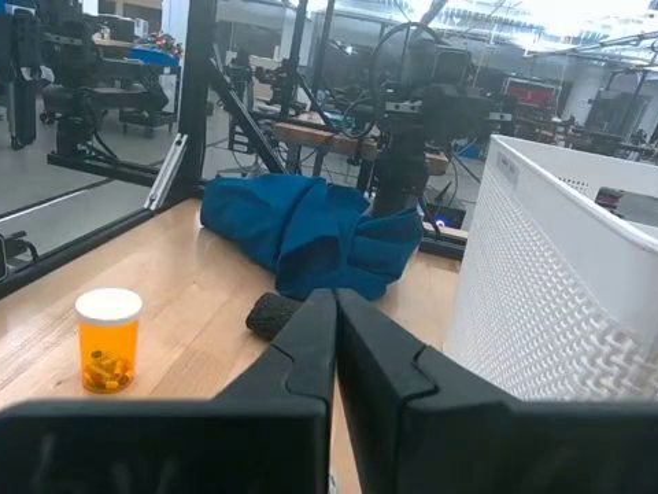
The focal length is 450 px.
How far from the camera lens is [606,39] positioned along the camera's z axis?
409.6 cm

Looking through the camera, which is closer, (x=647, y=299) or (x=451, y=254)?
(x=647, y=299)

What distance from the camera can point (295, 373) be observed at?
0.066 meters

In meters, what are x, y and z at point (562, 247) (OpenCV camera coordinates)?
(0.083, 0.000, 0.165)

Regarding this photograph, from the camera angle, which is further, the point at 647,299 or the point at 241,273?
the point at 241,273

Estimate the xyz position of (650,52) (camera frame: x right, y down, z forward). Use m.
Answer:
(2.736, -1.659, 4.014)

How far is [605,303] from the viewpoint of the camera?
0.457 ft

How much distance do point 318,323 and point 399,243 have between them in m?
0.465

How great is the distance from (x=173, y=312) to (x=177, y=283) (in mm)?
64

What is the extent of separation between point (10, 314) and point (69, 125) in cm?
51.3

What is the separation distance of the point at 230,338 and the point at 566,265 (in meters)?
0.319

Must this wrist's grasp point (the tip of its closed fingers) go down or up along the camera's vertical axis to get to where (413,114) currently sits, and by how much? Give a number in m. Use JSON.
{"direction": "up", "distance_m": 0.181}

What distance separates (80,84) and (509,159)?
68.1cm

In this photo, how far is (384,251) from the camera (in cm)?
53.2

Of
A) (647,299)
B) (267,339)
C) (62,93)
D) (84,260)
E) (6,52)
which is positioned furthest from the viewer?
(62,93)

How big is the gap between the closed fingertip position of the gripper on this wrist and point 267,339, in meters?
0.323

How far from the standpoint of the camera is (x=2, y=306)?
377 mm

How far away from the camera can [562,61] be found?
13.746ft

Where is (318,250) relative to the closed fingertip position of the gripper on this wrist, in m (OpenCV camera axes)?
(-0.014, -0.015, 0.389)

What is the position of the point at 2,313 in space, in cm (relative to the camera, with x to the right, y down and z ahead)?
(-29.2, 6.0, 36.9)

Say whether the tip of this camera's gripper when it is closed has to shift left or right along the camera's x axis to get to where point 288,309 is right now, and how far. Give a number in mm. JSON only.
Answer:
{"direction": "left", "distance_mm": 40}

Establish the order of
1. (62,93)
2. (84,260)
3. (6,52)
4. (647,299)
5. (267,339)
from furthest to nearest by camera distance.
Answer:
1. (62,93)
2. (6,52)
3. (84,260)
4. (267,339)
5. (647,299)

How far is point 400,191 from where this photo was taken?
72.0cm

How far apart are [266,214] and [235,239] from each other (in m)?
0.067

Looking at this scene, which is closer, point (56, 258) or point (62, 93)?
point (56, 258)

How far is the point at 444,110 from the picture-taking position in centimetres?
54.3

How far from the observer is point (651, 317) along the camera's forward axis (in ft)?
0.401
